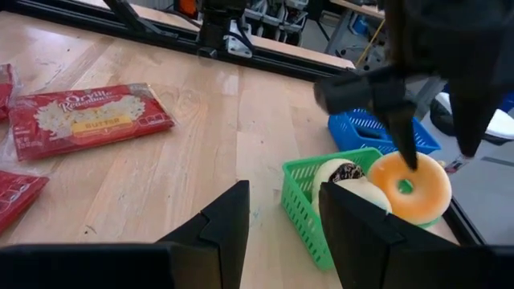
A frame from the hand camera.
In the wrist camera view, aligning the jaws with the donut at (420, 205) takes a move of 16 centimetres to the right and 10 centimetres down.
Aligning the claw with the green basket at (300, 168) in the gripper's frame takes 4 centimetres to the right and 7 centimetres down.
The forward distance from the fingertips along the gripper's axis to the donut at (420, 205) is 13 centimetres.
